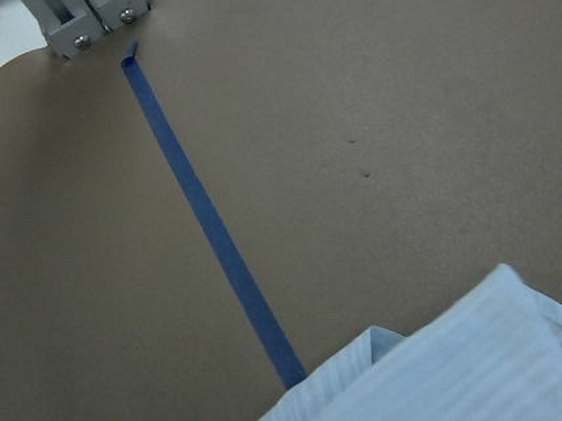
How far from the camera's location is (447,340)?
0.762ft

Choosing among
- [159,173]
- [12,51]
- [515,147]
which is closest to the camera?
[515,147]

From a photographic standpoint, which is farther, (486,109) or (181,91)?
(181,91)

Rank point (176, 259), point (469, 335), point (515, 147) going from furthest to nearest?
1. point (176, 259)
2. point (515, 147)
3. point (469, 335)

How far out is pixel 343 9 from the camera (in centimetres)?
34.0

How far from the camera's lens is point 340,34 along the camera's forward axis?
1.086ft

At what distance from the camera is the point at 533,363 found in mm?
222

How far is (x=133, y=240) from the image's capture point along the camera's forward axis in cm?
30.1

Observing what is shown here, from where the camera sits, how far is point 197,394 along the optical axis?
25.3cm

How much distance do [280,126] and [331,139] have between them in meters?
0.029

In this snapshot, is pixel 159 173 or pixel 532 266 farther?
pixel 159 173

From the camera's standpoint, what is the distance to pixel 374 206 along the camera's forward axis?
0.273m

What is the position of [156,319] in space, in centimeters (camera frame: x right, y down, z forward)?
(-5.6, 4.9, 27.6)

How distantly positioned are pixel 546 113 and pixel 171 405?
0.207 metres

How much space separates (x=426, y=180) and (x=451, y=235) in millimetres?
30

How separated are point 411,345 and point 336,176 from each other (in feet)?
0.290

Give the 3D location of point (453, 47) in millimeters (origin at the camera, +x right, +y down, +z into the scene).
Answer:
(88, -83, 305)

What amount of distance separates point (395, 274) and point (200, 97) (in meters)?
0.153

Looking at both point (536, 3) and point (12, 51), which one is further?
point (12, 51)

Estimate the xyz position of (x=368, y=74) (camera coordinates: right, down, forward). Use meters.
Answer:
(0.045, -0.071, 0.312)

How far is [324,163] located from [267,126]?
0.041 meters

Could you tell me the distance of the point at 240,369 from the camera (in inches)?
9.96

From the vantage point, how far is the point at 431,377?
229 mm
